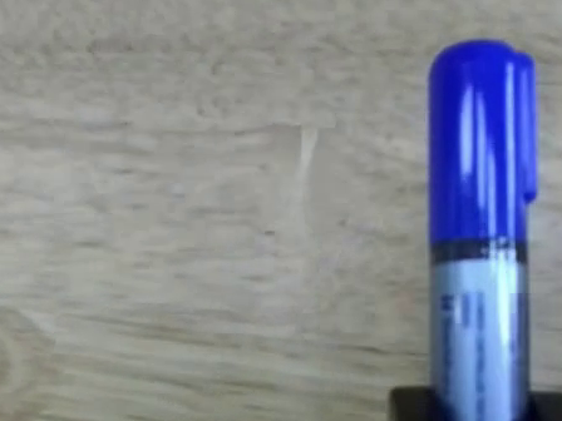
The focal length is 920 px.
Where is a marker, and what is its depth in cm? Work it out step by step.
Position in the image: (479, 84)
Endpoints: (432, 320), (527, 321)
Apparent size = sqrt((527 - 432)**2 + (321 - 320)**2) = 95 px
Real size ~ 1.7 cm
Distance from the camera = focal length * real size / apparent size = 920 * 1.7 / 95 = 16.5 cm
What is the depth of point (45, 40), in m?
0.22
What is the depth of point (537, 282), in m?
0.22
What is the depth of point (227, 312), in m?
0.22
